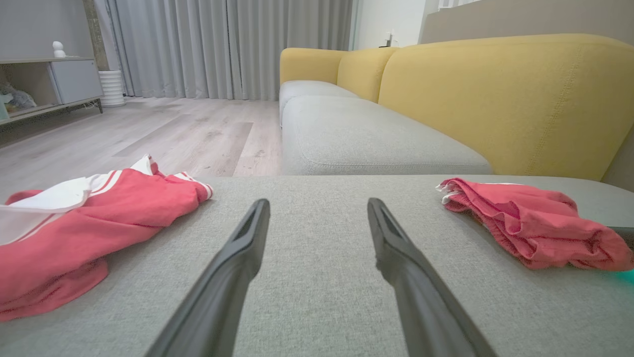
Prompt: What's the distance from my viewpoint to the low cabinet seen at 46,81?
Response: Its depth is about 1765 millimetres.

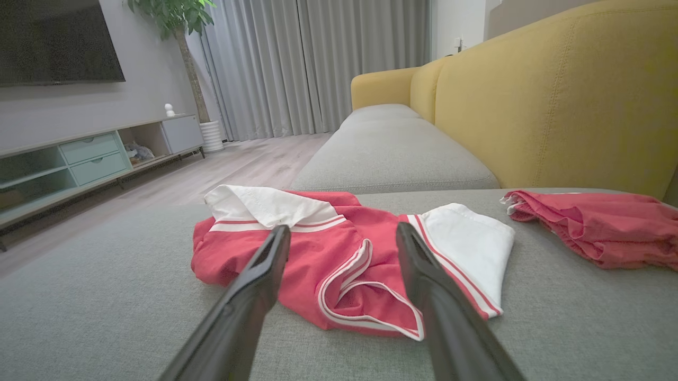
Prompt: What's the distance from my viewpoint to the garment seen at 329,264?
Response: Its depth is about 255 millimetres.

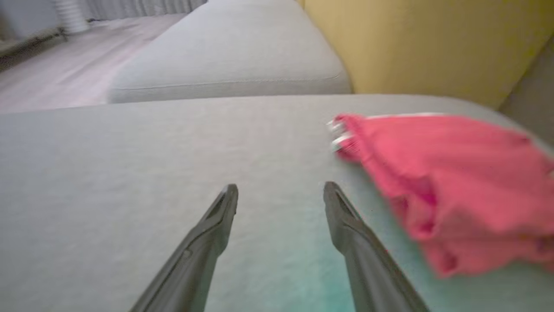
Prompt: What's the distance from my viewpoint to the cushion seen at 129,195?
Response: Its depth is about 168 millimetres.

